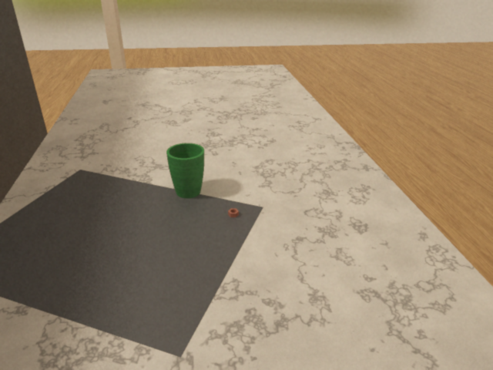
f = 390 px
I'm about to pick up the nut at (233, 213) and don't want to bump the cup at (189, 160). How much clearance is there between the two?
65 mm
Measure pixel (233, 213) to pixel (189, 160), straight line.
96 mm
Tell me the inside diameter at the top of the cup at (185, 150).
48 mm
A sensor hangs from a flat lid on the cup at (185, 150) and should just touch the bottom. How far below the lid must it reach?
68 mm
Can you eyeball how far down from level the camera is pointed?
31 degrees
